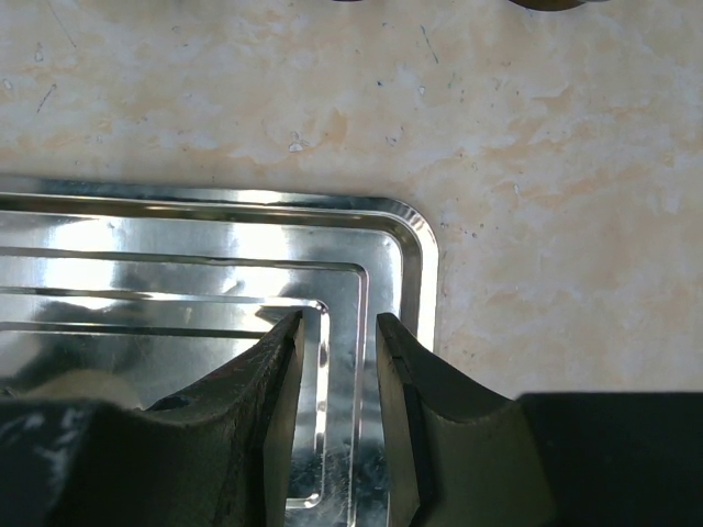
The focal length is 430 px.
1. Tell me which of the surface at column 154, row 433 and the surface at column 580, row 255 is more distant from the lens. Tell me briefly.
It's the surface at column 580, row 255.
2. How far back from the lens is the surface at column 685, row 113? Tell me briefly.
Roughly 10.7 inches.
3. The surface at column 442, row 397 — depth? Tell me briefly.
Close to 3.2 inches.
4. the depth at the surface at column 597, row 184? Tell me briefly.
10.7 inches.
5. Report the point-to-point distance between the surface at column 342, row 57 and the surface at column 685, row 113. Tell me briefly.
Approximately 8.7 inches.
